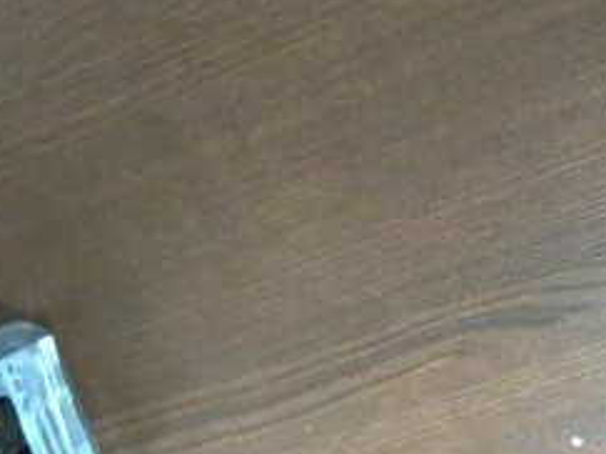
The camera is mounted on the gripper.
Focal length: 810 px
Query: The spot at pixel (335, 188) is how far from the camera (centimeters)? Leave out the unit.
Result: 39.5
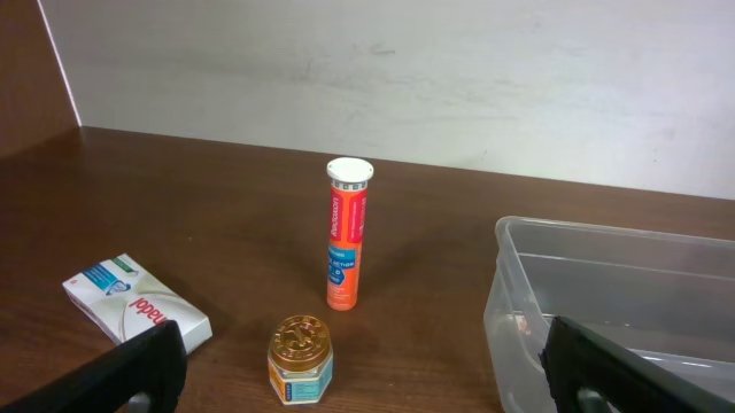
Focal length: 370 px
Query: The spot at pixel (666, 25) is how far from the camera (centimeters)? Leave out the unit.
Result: 50.0
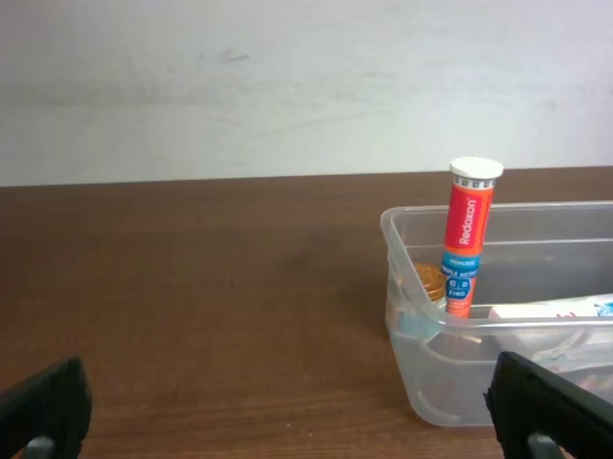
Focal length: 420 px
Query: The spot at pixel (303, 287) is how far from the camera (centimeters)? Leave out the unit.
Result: 39.8
